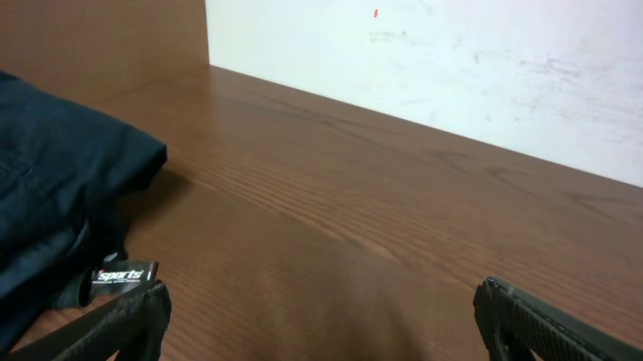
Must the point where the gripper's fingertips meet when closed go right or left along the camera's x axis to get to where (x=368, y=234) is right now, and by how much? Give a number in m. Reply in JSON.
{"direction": "right", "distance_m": 0.048}

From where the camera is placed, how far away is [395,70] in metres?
0.574

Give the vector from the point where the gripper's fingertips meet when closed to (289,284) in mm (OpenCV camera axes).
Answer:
(-29, 56, 189)

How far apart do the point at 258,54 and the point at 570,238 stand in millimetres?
602

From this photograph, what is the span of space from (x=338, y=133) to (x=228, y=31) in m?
0.341

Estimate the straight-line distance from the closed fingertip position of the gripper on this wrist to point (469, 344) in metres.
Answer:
0.225

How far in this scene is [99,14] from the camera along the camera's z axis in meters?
0.480

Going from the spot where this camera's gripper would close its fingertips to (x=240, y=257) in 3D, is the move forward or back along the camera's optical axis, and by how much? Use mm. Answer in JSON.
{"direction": "forward", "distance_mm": 206}

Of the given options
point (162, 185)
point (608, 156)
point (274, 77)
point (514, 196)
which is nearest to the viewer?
point (162, 185)

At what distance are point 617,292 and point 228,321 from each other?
0.377m

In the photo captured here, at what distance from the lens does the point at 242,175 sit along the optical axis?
403 millimetres

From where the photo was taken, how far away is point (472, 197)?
1.412 ft

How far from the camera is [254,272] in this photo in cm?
29.0

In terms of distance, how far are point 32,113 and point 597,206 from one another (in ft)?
2.161

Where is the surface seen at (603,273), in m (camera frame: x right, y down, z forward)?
(0.298, 0.099, 0.345)

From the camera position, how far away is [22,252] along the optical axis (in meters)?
0.218

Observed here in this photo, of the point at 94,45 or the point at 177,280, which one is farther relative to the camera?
the point at 94,45

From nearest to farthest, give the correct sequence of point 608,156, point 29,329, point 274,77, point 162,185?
point 29,329 → point 162,185 → point 608,156 → point 274,77

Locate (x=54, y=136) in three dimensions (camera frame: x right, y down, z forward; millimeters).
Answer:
(-218, -36, 260)

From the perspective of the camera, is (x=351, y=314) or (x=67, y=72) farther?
(x=67, y=72)

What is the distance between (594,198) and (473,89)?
0.785 ft

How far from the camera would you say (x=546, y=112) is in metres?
0.517

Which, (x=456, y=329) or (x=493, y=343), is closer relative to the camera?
(x=493, y=343)

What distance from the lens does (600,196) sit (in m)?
0.475

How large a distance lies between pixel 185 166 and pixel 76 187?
0.160 m

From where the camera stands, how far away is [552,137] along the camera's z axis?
0.532 metres

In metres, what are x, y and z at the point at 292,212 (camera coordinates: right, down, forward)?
(-0.035, 0.034, 0.361)
